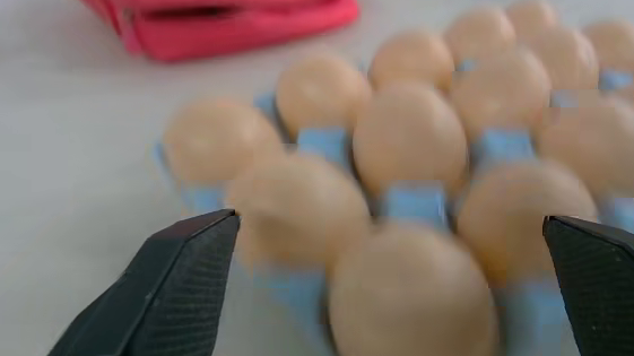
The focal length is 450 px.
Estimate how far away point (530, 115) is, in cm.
16.0
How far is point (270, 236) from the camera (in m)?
0.117
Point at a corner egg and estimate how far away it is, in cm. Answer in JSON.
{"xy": [414, 310], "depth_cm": 9.2}
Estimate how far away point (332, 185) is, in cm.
12.5
